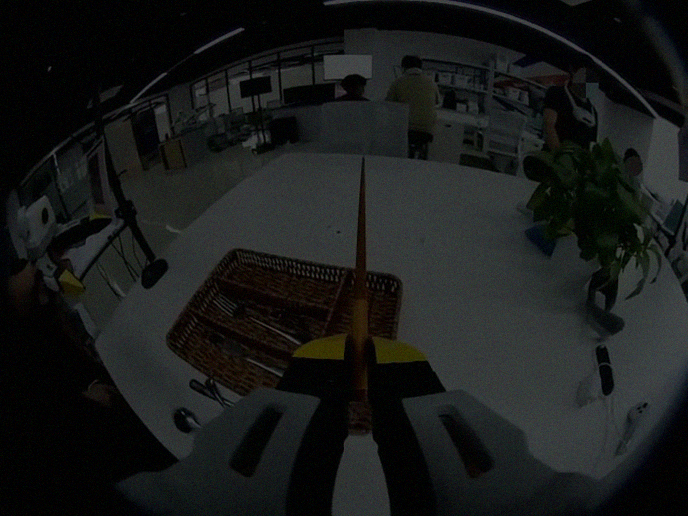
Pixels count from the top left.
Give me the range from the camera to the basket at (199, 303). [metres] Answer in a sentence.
The basket at (199, 303) sits 0.34 m from the camera.
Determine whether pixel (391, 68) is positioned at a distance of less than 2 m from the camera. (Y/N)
N
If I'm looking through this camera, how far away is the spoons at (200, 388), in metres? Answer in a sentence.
From where the picture was taken, the spoons at (200, 388) are about 0.24 m away.
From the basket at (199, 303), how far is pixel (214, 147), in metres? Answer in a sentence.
The vector from the basket at (199, 303) to pixel (214, 147) has a length of 5.35 m.
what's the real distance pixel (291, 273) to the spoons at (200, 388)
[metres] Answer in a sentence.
Pixel (291, 273) and the spoons at (200, 388) are 0.29 m apart.
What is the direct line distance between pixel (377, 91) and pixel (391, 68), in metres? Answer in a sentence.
The 3D distance between pixel (377, 91) and pixel (391, 68) comes to 0.64 m.
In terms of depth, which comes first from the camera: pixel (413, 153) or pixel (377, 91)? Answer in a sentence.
Of pixel (413, 153) and pixel (377, 91), the one in front from the camera's view is pixel (413, 153).
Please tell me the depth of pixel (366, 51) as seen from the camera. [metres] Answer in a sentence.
The image puts pixel (366, 51) at a depth of 3.59 m.
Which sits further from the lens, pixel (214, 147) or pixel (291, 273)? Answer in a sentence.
Depth comparison of pixel (291, 273) and pixel (214, 147): the farther is pixel (214, 147).
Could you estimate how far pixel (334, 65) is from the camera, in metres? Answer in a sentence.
Relative to the camera, pixel (334, 65) sits at a depth of 2.32 m.
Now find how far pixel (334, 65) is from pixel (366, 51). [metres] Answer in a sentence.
The distance separating pixel (366, 51) and pixel (334, 65) is roughly 2.20 m.
